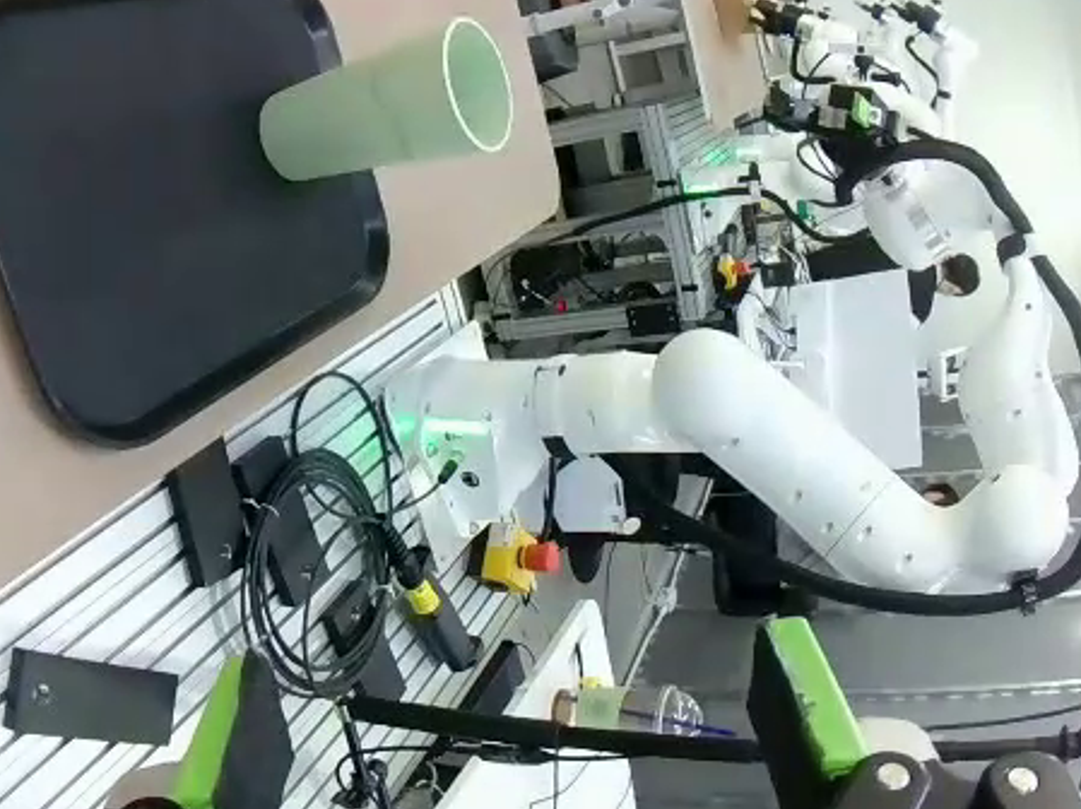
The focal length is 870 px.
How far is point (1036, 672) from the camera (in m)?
3.053
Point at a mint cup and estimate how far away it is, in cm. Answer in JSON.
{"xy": [427, 97], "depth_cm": 50.4}
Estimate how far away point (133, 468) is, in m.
0.476
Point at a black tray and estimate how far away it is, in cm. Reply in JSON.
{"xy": [164, 266], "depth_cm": 50.4}
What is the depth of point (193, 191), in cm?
52.7
